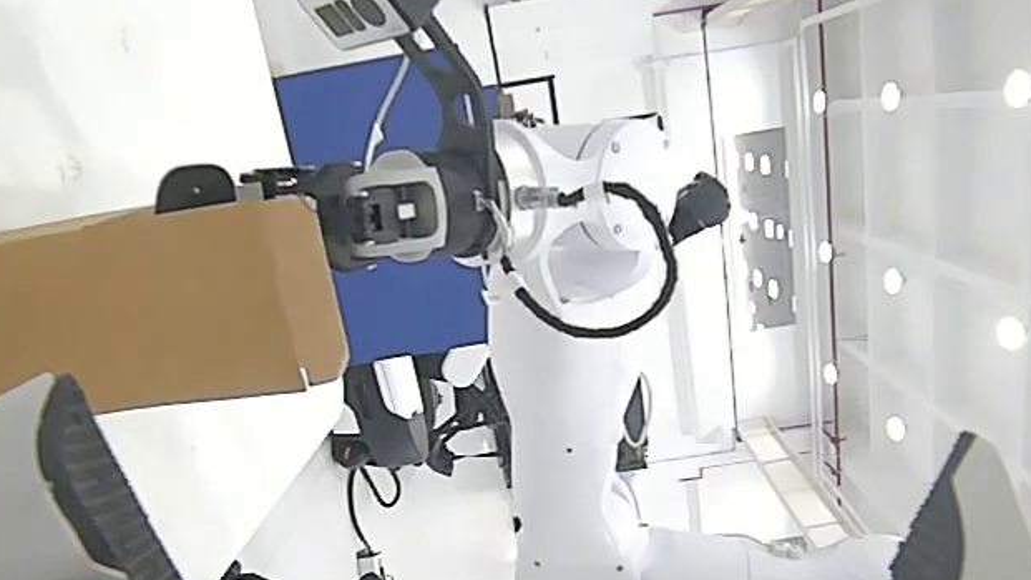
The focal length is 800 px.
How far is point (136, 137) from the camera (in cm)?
53.4
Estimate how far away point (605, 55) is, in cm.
667.3
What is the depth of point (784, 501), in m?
6.89
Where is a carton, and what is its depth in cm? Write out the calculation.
Location: (135, 318)
Opposite edges: (120, 213), (141, 408)
Apparent span = √((141 - 120)² + (408 - 213)²) = 196 px
Actual span ≈ 8.5 cm
Distance = focal length × actual span / apparent span = 800 × 8.5 / 196 = 34.7 cm
